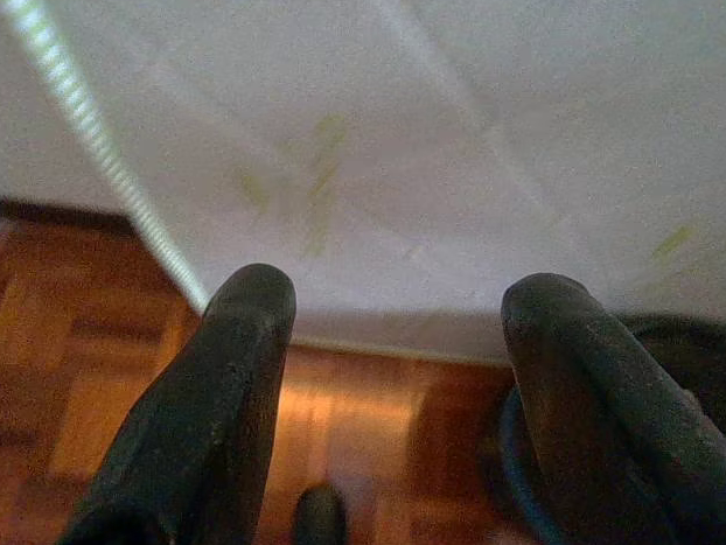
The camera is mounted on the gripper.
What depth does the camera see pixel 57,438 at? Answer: approx. 24.7 in
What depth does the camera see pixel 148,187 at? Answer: approx. 11.6 in
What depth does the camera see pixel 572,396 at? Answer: approx. 2.8 in
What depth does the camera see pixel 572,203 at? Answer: approx. 10.6 in
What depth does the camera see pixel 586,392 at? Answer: approx. 2.7 in
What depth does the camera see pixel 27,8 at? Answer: approx. 6.9 in
